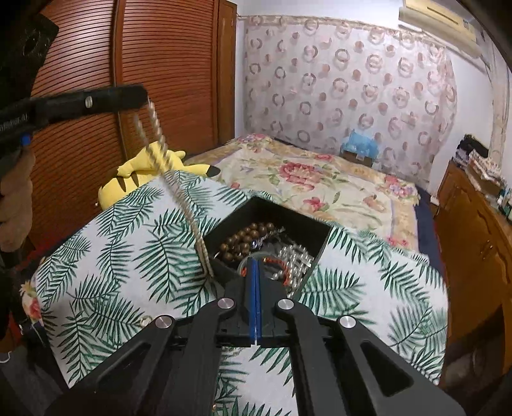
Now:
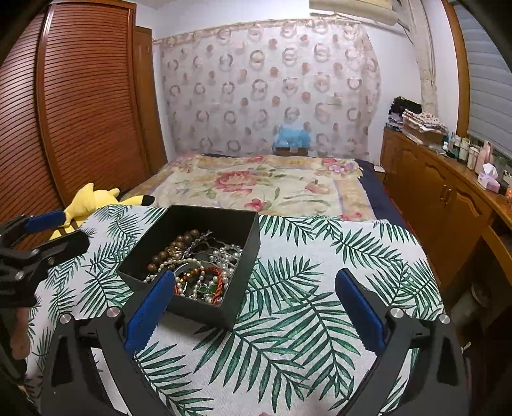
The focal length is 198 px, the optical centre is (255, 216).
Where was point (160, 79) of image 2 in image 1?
[241, 55]
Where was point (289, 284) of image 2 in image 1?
[337, 295]
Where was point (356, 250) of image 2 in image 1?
[396, 281]
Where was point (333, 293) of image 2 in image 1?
[368, 313]
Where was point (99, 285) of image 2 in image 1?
[162, 248]
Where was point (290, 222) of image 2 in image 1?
[351, 240]
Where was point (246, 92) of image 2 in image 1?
[325, 88]
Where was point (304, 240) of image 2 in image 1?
[359, 260]
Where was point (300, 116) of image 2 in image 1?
[373, 125]
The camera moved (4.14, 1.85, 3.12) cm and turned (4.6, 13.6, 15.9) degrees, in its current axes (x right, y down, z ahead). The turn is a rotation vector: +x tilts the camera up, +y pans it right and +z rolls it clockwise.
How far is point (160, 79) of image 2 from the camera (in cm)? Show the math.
Match in image 1: (241, 55)
Lens distortion: too large to triangulate
Depth by eye ≈ 168.6 cm
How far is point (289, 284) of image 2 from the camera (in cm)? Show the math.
Match in image 1: (337, 295)
Lens distortion: too large to triangulate
Depth by eye ≈ 21.3 cm
